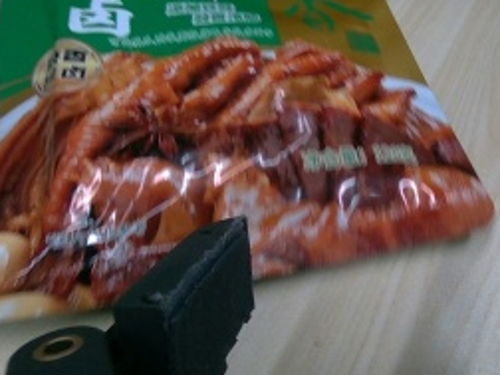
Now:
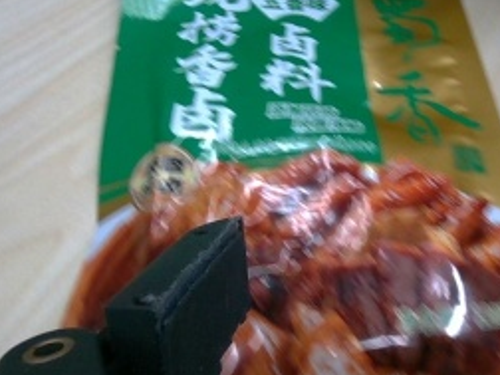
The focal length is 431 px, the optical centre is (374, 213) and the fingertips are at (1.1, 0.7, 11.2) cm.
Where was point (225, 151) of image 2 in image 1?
[125, 43]
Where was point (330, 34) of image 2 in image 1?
out of view
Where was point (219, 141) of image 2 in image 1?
[118, 36]
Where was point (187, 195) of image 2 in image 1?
[91, 79]
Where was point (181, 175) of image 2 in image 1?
[83, 64]
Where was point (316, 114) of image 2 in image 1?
[214, 9]
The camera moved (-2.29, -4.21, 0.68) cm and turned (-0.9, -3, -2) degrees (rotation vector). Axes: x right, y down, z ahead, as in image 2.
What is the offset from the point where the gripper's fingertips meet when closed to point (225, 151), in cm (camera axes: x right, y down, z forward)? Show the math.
Match in image 1: (125, 43)
Lens distortion: small
With the camera's turn undone = (125, 43) rotated by (0.9, 3, 2) degrees = (159, 32)
Shift in y = 32 - 151 = -119 px
Pixels from centre = 32 - 213 = -181 px
Depth = (focal length * move down - pixels from centre * move ahead) / shift = (431 * (-4.21) - (-181) * 0.68) / (-119) = (-1814.51 - (-123.08)) / (-119) = -1691.43 / (-119) = 14.2 cm
Right of the camera = (x - centre x) * depth / focal length = (225 - 374) * 14.2 / 431 = -4.9 cm
Down from the camera = (y - centre y) * depth / focal length = (151 - 213) * 14.2 / 431 = -2.0 cm
From the fingertips = (right, down, depth) - fingertips = (-4.9, -2.0, 14.2) - (1.1, 0.7, 11.2) = (-6.0, -2.7, 3.0) cm
Is that point where the fingertips would close? no
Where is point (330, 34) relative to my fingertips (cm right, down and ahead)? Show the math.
Match in image 1: out of view, so can't triangulate
Depth ~ 19.2 cm
Right of the camera = (x - centre x) * depth / focal length = (330 - 374) * 19.2 / 431 = -2.0 cm
Down from the camera = (y - centre y) * depth / focal length = (34 - 213) * 19.2 / 431 = -8.0 cm
From the fingertips = (right, down, depth) - fingertips = (-2.0, -8.0, 19.2) - (1.1, 0.7, 11.2) = (-3.1, -8.7, 8.0) cm
Is that point where the fingertips would close? no
